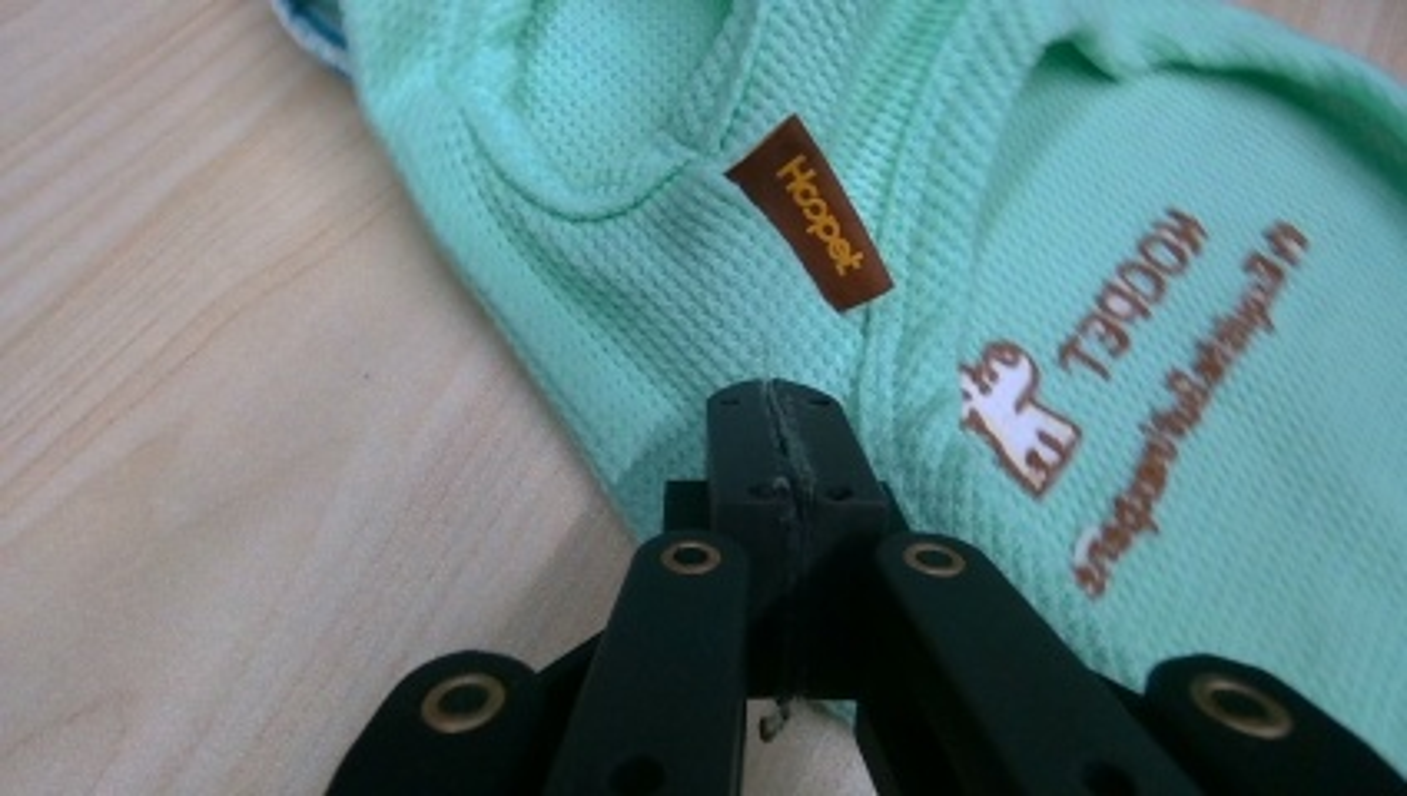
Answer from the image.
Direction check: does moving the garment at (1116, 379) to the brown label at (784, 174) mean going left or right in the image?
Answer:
left
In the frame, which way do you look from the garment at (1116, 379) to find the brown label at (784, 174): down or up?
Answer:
up
